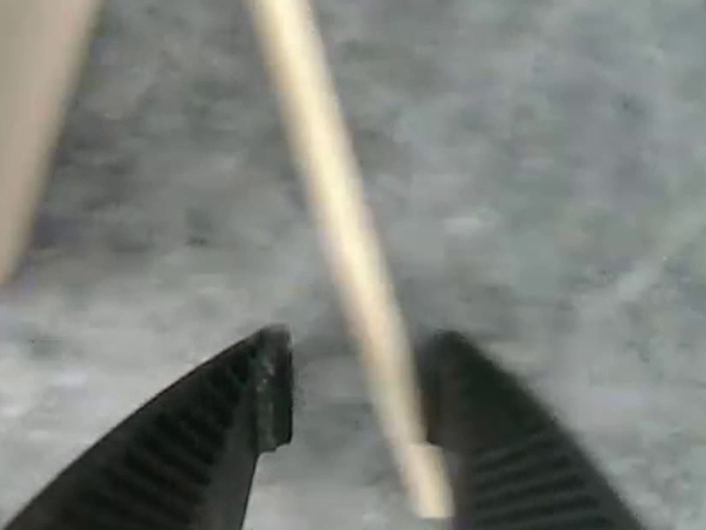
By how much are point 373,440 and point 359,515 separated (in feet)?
0.04

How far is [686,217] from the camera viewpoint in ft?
0.36

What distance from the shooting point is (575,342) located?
115mm

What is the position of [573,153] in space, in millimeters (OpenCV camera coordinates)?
(30, -15, 106)

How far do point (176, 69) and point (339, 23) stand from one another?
0.02 metres

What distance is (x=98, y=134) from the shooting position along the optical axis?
0.333 feet

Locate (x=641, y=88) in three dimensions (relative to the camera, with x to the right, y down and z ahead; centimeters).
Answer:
(3.9, -2.4, 10.3)

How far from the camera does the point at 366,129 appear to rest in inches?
4.05

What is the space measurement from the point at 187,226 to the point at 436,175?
0.04 metres

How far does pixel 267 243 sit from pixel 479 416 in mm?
37

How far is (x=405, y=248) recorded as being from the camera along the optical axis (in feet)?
0.36

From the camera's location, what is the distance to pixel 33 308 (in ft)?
0.36

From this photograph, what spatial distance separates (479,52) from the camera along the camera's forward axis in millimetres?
100

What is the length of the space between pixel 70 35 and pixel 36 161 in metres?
0.02

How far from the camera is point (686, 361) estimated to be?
117 millimetres

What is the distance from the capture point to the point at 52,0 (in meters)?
0.10

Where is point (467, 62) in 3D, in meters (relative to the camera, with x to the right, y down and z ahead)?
(0.015, -0.027, 0.101)

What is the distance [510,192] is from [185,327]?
0.164 ft
